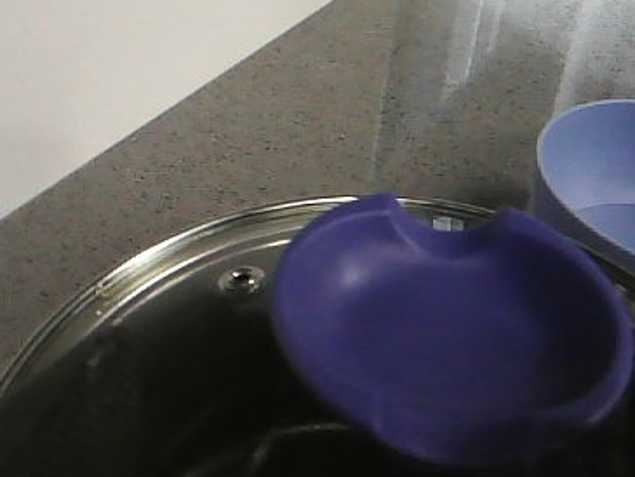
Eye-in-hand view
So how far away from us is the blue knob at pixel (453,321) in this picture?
6.1 in, roughly.

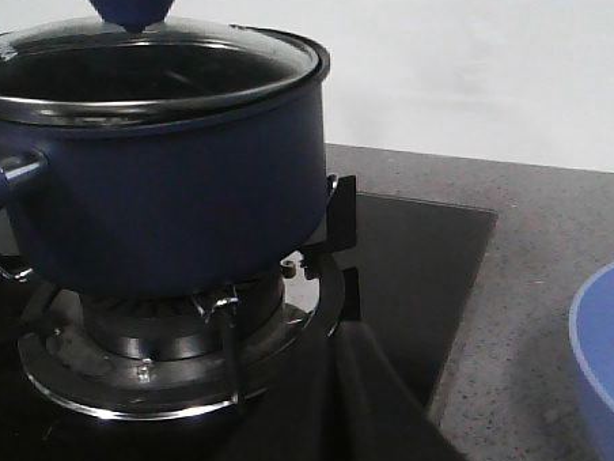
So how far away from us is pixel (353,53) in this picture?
22.5 in, roughly.

